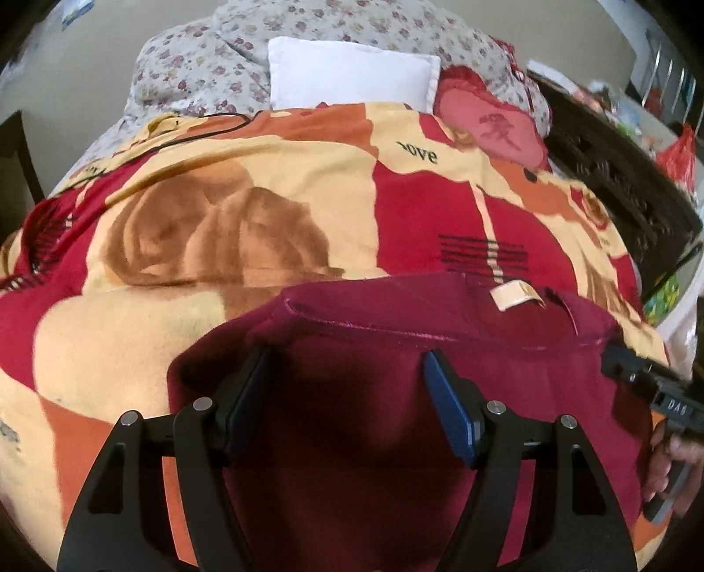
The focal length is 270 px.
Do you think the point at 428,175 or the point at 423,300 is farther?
the point at 428,175

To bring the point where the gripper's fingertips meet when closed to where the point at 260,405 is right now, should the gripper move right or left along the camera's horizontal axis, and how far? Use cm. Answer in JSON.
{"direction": "left", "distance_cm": 3.1}

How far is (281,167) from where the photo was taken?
0.208 meters

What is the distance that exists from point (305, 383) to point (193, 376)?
46 mm

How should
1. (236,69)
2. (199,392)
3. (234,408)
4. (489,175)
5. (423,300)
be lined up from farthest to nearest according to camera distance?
(236,69)
(489,175)
(423,300)
(199,392)
(234,408)

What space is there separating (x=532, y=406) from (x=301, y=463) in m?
0.118

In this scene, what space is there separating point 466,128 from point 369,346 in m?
0.667

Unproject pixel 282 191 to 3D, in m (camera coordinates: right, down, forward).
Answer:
(-0.053, -0.077, 0.203)

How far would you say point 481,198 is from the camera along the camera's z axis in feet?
0.919

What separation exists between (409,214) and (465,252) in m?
0.070

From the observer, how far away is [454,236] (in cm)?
25.9

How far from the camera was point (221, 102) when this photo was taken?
0.461 m

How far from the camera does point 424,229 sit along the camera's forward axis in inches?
10.01

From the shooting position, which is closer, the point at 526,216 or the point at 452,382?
the point at 452,382

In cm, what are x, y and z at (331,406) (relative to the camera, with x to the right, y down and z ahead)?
(-0.6, 4.6, 9.9)

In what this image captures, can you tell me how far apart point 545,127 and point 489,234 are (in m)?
0.884

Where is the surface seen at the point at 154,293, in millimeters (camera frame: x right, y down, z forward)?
(-118, 3, 135)

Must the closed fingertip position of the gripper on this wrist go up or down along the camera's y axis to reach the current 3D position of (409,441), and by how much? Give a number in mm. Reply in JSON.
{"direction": "down", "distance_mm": 28}

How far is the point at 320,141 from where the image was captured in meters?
0.237

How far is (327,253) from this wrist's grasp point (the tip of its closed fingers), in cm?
10.7

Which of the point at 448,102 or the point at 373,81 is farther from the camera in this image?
the point at 448,102

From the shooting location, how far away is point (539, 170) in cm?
52.3

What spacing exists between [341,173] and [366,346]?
0.597ft

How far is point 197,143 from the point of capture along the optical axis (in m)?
0.197

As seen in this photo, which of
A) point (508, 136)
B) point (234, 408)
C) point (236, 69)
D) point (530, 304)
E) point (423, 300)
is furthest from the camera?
point (508, 136)

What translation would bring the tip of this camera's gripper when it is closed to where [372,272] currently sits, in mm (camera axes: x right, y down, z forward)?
(20, -47, 94)

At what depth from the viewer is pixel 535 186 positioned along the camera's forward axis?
0.362 metres
